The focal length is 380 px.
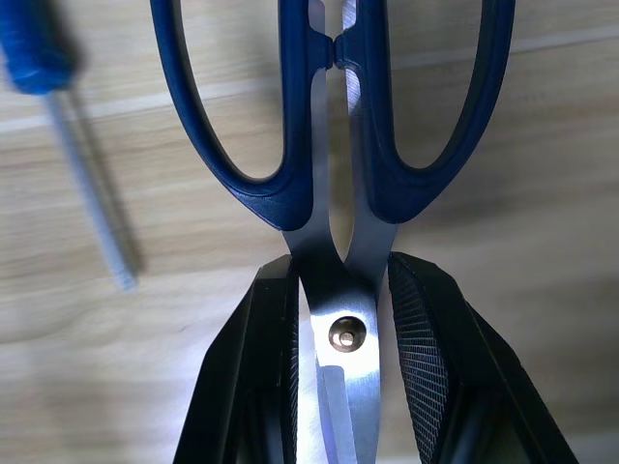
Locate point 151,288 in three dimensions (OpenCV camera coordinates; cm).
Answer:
(-6.0, 2.1, 14.6)

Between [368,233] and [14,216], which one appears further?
[14,216]

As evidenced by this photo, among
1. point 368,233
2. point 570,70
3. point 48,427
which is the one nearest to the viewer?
point 368,233

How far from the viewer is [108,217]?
0.471 ft

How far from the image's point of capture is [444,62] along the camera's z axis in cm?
12.8

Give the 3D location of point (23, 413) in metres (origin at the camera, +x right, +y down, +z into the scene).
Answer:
(-0.115, 0.072, 0.152)

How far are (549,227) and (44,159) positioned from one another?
18.8cm

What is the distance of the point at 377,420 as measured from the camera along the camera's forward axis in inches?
4.18

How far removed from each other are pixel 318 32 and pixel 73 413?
166 millimetres

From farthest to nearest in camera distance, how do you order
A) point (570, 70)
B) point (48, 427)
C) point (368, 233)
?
1. point (48, 427)
2. point (570, 70)
3. point (368, 233)

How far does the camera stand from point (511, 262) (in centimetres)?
13.7

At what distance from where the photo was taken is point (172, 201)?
0.467ft

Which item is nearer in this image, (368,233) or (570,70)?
(368,233)

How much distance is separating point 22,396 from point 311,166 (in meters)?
0.16

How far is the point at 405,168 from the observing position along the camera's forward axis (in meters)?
0.08

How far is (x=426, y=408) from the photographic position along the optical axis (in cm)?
7.3

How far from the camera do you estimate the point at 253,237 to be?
14.3 cm

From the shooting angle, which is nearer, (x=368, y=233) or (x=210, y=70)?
(x=368, y=233)

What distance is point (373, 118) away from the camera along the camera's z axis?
0.270 feet

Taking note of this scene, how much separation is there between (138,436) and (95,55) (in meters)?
0.15

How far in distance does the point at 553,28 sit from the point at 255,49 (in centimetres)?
10.3

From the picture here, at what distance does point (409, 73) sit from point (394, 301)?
7.8 cm

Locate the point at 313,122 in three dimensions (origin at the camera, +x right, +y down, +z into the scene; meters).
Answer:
(0.001, -0.025, 0.085)
